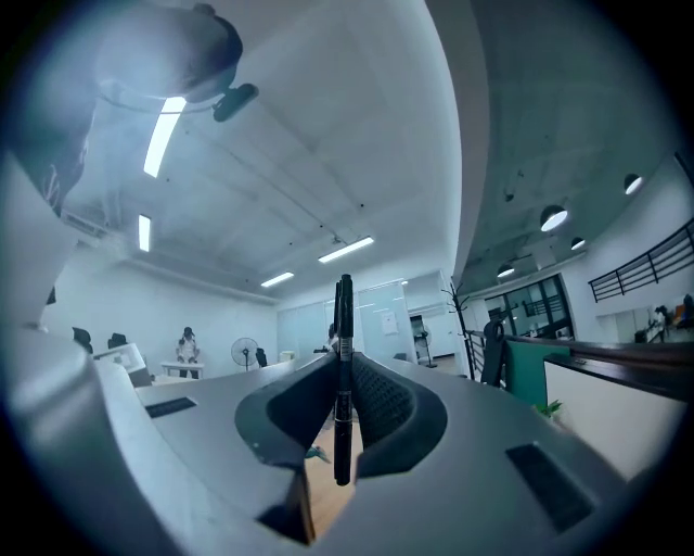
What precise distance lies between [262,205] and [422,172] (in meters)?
3.155

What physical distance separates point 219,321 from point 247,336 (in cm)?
100.8

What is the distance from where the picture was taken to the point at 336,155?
2.312m

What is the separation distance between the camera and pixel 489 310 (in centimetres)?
475.5

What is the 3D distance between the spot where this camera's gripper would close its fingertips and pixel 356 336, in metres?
3.990

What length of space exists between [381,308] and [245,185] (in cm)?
380.3

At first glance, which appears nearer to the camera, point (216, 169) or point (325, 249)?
point (216, 169)

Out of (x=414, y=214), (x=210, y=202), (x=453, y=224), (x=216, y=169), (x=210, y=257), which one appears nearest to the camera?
(x=453, y=224)

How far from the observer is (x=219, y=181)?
230.4 centimetres

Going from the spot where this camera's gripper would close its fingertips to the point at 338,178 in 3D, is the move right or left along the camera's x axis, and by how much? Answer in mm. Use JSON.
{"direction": "left", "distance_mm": 140}

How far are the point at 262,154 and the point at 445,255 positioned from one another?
398.2 centimetres

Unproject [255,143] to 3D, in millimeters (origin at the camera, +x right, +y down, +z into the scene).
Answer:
(-1397, -1991, 1912)

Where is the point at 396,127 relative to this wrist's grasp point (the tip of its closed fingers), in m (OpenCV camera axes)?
(0.739, -2.232, 1.789)

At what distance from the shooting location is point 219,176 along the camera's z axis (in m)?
2.211

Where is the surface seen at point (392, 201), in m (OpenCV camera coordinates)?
(0.945, -1.534, 3.216)

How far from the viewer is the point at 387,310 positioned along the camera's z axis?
11.970 ft

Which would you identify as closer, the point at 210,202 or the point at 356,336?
the point at 210,202

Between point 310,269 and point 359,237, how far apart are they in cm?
209.1

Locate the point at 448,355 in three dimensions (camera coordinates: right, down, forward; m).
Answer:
(3.651, 2.926, 5.004)

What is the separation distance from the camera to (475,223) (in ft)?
4.853

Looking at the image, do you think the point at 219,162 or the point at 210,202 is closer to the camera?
the point at 219,162

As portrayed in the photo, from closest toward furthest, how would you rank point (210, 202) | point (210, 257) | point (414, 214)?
point (210, 202) < point (414, 214) < point (210, 257)

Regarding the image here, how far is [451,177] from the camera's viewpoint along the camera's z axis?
1229 millimetres

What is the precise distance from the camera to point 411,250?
3780 millimetres

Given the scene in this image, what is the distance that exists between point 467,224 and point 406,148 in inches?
66.97

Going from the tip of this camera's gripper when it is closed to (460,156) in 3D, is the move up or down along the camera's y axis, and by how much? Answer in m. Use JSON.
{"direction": "up", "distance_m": 0.847}

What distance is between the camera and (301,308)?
16.631ft
